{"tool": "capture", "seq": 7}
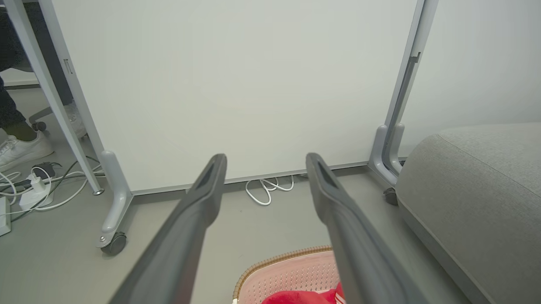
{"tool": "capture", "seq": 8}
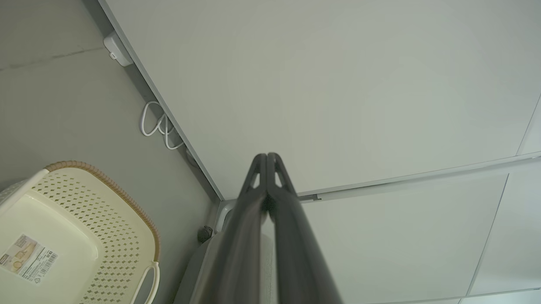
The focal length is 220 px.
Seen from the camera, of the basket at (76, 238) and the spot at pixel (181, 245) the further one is the spot at pixel (181, 245).
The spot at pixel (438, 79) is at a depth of 60.6 cm.
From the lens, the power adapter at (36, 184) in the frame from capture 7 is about 79.3 cm away.
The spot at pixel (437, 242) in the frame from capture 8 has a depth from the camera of 101.3 cm.
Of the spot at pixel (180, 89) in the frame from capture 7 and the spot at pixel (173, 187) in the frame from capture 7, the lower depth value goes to the spot at pixel (180, 89) in the frame from capture 7.
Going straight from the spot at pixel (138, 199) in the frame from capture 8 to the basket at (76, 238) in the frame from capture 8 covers 19.7 cm.
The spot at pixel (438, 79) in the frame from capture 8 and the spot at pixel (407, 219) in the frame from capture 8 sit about 63.6 cm from each other.
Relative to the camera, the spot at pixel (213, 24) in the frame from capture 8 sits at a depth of 56.1 cm.
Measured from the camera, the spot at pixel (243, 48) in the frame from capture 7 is 57.3 cm away.
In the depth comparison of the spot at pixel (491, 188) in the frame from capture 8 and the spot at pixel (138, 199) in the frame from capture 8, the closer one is the spot at pixel (138, 199) in the frame from capture 8.
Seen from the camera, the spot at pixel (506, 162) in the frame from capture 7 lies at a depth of 39.8 cm.
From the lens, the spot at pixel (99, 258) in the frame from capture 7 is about 60.7 cm away.
